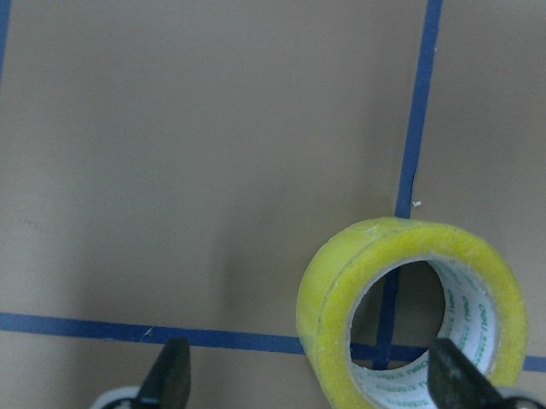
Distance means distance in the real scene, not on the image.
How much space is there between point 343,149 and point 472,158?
77mm

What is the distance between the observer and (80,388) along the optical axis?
0.682ft

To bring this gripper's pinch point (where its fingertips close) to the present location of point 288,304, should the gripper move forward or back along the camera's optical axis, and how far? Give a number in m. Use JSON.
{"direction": "forward", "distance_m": 0.059}

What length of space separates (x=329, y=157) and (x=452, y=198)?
0.251 ft

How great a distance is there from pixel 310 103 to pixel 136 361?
0.168 metres

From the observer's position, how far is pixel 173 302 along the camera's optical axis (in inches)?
8.35

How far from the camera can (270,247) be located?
0.713 feet

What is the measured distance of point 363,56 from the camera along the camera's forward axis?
0.722 ft

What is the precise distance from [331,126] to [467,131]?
0.081 meters

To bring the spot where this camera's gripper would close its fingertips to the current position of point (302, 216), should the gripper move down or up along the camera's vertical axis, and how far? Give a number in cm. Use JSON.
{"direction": "up", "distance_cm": 5.1}

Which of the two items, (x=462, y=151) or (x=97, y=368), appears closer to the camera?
(x=97, y=368)

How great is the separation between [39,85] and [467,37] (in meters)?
0.235

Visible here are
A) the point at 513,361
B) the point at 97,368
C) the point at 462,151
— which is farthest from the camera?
the point at 462,151

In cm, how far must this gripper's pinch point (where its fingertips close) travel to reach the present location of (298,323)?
5.3

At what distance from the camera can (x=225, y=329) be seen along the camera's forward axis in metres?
0.216

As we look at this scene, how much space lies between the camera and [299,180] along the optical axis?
0.716 feet

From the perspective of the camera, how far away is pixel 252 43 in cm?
21.3

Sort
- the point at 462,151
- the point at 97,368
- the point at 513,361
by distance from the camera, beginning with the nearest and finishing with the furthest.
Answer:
1. the point at 513,361
2. the point at 97,368
3. the point at 462,151

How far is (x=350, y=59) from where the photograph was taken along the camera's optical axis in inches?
8.63

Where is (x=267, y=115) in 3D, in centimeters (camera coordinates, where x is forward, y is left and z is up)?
(21.5, 0.5, 4.8)

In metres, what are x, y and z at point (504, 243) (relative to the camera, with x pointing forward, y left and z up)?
(0.234, -0.135, -0.023)

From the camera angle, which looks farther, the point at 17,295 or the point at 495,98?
the point at 495,98

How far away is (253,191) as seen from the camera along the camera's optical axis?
0.215 meters

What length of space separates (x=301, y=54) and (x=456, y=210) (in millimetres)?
126

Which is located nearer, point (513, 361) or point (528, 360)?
point (513, 361)

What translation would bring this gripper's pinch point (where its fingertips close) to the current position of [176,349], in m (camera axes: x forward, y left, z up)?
(-0.025, 0.046, 0.008)

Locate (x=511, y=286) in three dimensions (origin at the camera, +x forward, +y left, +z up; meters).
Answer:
(0.180, -0.107, -0.038)
